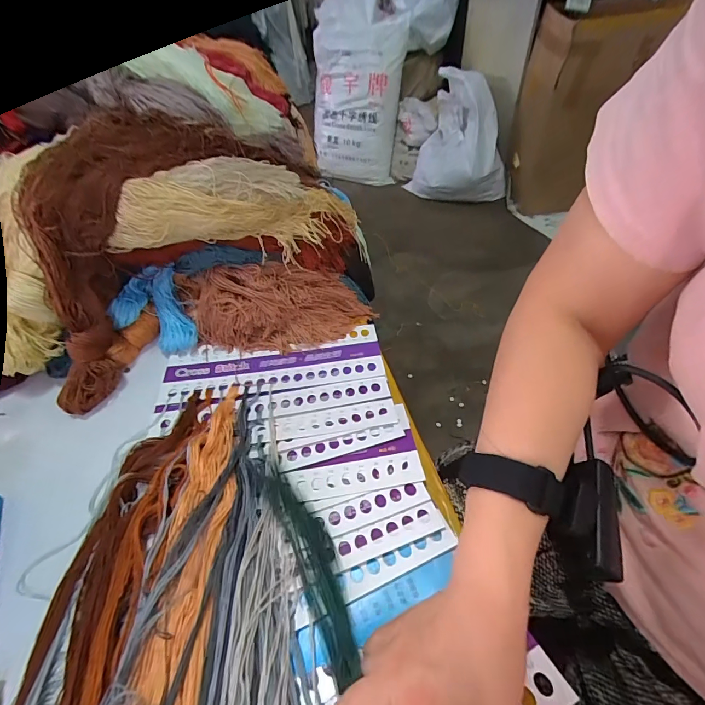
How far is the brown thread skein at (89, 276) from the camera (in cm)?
39.7
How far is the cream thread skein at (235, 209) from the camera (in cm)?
42.0
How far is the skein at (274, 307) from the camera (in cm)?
44.8
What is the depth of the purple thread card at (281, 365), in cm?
43.0
